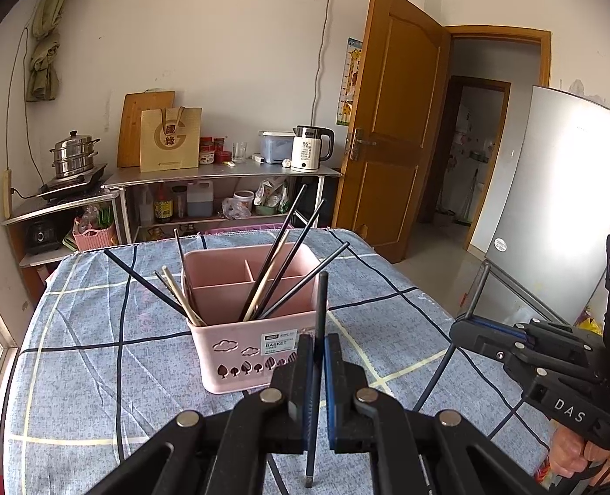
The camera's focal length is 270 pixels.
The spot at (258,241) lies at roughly 0.6m from the camera.
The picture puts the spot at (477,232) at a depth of 2.6m.
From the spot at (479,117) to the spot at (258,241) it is 3.6m.
